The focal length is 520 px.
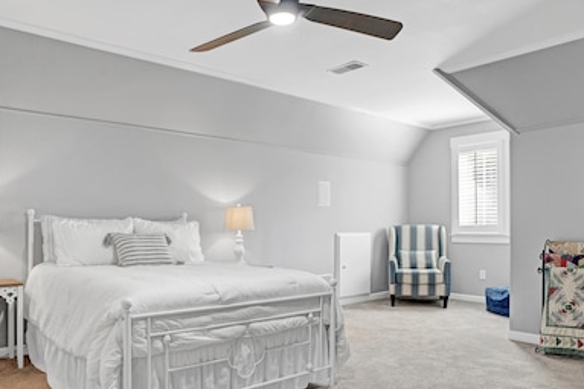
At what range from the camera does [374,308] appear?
21.7 feet

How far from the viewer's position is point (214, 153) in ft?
18.3

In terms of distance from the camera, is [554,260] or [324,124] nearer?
[554,260]

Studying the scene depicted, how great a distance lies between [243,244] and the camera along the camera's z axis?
5.75 m

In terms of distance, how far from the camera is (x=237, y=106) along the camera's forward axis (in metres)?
5.48

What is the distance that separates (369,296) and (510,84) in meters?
3.59

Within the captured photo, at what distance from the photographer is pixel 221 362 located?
116 inches

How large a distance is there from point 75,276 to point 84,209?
4.42ft

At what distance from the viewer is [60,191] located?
4408mm

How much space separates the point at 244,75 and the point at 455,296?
14.5 feet

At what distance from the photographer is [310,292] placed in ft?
11.1

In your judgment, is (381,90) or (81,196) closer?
(81,196)

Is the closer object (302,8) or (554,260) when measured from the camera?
(302,8)

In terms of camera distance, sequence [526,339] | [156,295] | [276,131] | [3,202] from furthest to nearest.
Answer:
[276,131], [526,339], [3,202], [156,295]

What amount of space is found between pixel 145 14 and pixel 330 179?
3.69 m

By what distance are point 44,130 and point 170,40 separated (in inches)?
51.7

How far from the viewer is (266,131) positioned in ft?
19.6

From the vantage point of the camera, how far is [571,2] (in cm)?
352

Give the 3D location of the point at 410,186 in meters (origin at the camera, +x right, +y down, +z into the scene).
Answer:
(1.78, -0.10, 8.04)

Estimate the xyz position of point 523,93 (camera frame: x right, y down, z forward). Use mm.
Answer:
(1982, -854, 4672)

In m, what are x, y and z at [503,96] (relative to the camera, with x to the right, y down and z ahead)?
(1.86, -0.85, 4.80)

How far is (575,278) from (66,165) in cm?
443

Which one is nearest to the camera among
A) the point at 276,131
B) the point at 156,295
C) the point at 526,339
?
the point at 156,295
